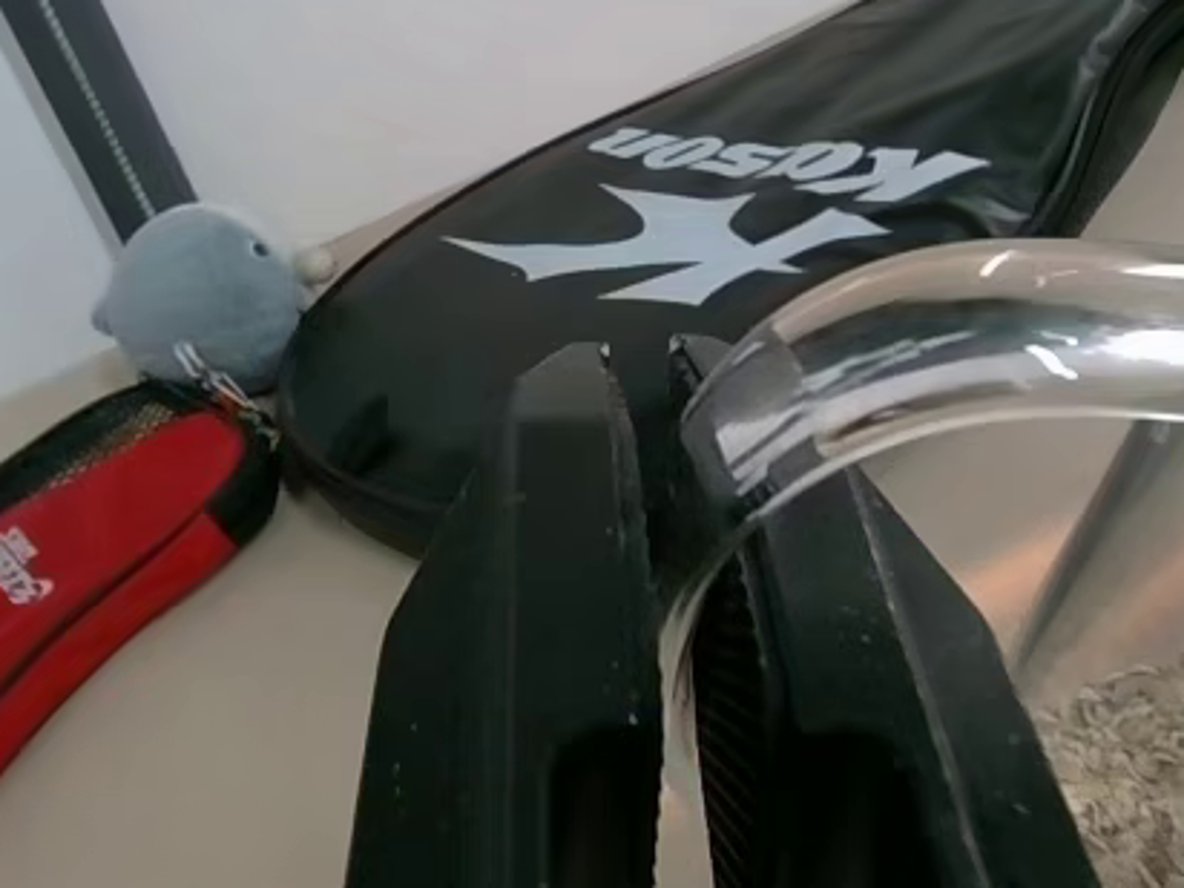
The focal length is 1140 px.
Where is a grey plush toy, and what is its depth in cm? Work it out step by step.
Position in the image: (202, 297)
Edge pixels: (169, 378), (239, 220)
Size in pixels = sqrt((239 - 169)^2 + (378 - 220)^2) = 173 px
Real size ≈ 6.0 cm
Distance = focal length * real size / size in pixels = 1140 * 6.0 / 173 = 39.5 cm
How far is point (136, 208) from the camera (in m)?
0.67
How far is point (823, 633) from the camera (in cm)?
6.3
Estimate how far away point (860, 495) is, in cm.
6.9
